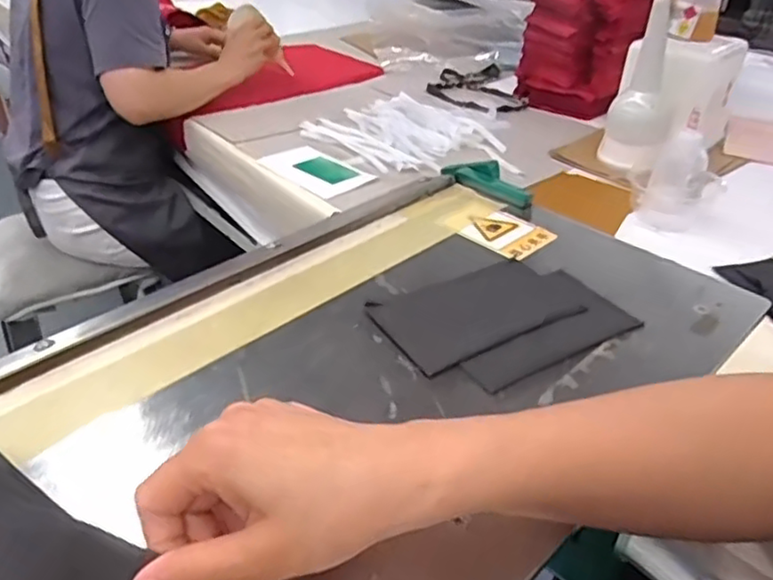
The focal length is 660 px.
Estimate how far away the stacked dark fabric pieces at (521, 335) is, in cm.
46.2
